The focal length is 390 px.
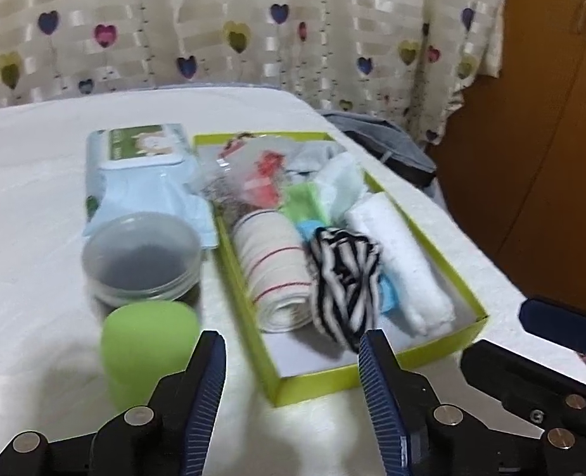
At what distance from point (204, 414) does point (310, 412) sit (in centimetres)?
13.2

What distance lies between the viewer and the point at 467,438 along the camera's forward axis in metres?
0.07

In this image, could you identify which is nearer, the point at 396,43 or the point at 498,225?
the point at 396,43

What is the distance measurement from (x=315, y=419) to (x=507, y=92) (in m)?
1.02

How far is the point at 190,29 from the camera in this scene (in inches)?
26.09

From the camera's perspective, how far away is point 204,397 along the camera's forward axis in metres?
0.09

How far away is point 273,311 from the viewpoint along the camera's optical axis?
0.22m

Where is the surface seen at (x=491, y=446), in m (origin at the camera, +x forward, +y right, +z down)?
(0.064, 0.040, 0.042)

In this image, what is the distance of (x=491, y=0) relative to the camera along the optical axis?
31.16 inches

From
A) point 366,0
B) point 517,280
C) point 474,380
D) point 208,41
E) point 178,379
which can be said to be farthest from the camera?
point 517,280

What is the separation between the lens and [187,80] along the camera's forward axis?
2.324 feet

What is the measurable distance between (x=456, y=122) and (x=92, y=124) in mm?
990

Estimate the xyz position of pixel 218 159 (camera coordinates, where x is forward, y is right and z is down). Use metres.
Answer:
(0.254, -0.049, -0.053)

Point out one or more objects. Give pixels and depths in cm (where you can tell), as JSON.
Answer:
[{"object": "lime-green shallow box", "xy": [349, 370]}, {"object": "white folded towel", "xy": [401, 263], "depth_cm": 24.0}, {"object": "green cup", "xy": [144, 348], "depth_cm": 15.6}, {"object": "black-and-white striped cloth", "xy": [348, 281], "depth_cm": 20.8}]

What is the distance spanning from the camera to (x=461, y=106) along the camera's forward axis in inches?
40.33

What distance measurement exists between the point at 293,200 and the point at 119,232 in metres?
0.13

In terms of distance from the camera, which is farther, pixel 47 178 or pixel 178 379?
pixel 47 178

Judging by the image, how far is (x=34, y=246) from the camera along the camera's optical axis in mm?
267
